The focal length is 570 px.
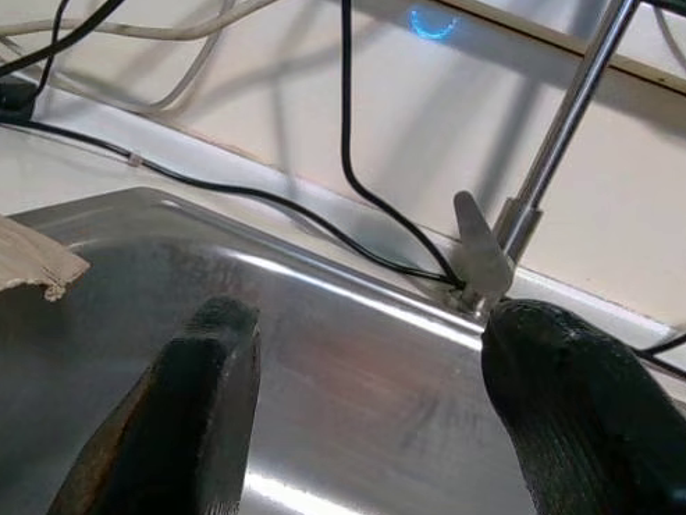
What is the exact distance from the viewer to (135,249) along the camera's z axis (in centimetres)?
32.8

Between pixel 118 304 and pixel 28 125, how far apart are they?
0.22 m

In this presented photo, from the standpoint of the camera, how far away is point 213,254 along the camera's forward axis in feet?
1.19

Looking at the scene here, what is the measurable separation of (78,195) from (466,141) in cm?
29.1

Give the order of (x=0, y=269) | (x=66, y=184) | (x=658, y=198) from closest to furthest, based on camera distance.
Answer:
1. (x=0, y=269)
2. (x=66, y=184)
3. (x=658, y=198)

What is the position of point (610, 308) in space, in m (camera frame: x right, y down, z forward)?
(0.219, 0.042, 0.461)

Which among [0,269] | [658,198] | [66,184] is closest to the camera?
[0,269]

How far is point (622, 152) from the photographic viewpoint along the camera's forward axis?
1.412ft

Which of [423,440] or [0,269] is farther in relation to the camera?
[423,440]

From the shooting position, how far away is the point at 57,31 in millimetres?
434

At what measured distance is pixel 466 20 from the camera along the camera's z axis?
0.42 meters

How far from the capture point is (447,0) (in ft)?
1.36

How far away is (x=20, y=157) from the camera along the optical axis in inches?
15.12

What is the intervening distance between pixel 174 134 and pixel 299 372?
237 mm

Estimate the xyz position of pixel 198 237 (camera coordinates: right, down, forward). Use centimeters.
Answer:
(-9.6, -1.3, 36.4)

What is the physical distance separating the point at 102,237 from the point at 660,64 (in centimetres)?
38.3

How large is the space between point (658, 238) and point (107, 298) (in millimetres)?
408

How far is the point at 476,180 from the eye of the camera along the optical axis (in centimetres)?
45.4

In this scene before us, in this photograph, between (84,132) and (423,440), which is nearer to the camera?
(423,440)

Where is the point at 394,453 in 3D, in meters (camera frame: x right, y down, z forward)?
(0.037, 0.142, 0.400)

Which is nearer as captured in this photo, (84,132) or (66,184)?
(66,184)

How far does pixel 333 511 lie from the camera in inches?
16.05

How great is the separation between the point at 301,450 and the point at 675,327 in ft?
1.05
